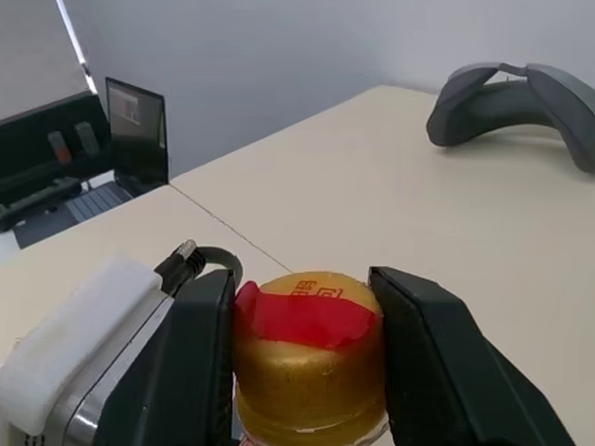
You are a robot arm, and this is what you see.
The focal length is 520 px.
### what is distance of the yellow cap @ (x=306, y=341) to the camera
80 millimeters

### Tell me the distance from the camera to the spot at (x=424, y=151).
607 millimeters

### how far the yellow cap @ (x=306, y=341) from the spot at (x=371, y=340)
10 millimeters

